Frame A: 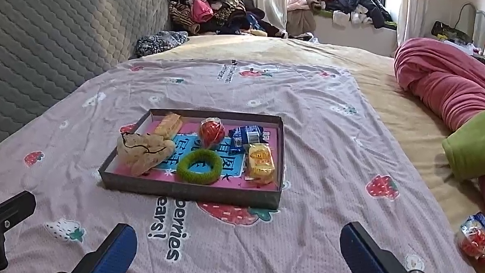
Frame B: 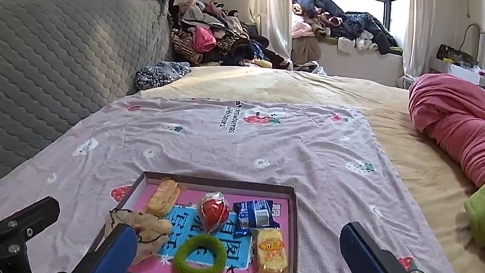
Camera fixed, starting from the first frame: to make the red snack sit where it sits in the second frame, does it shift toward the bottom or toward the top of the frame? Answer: Toward the bottom.
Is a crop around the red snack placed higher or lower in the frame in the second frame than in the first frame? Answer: Lower.
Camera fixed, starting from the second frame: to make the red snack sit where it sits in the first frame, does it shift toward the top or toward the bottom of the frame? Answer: Toward the top.
